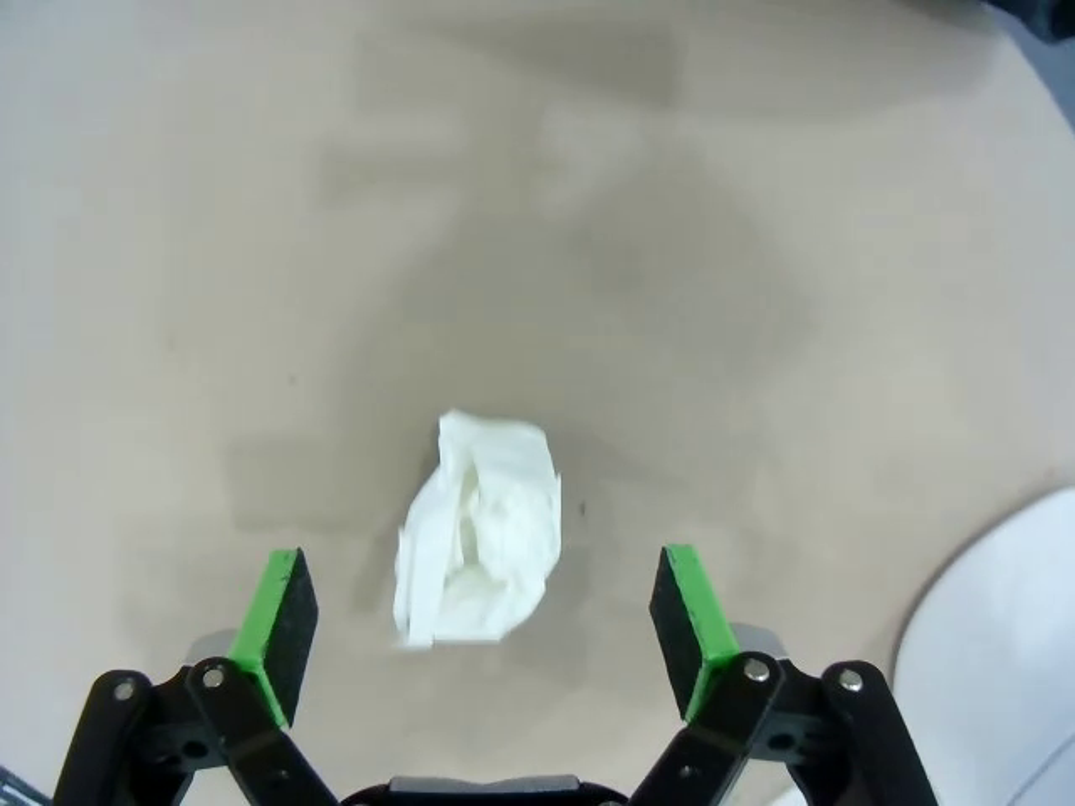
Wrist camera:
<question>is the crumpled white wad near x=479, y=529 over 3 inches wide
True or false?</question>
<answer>False</answer>
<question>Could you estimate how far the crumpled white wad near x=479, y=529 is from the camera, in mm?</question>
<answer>It's 153 millimeters away.</answer>
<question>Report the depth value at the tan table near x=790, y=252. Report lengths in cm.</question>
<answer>14.8 centimeters or so.</answer>
